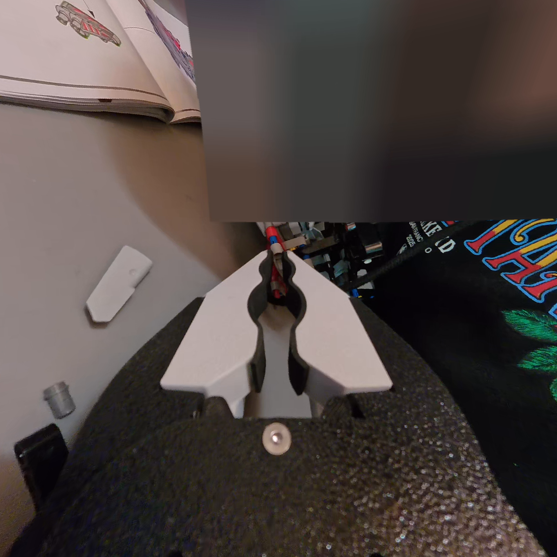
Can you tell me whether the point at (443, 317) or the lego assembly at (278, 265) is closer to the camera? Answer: The lego assembly at (278, 265)
